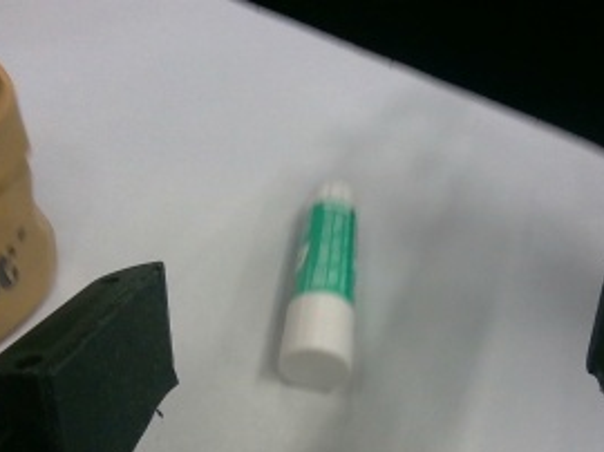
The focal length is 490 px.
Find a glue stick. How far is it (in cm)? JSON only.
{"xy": [321, 309], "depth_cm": 17.2}
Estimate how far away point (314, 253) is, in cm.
19.3
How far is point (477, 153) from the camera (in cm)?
33.3
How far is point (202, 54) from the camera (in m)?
0.336
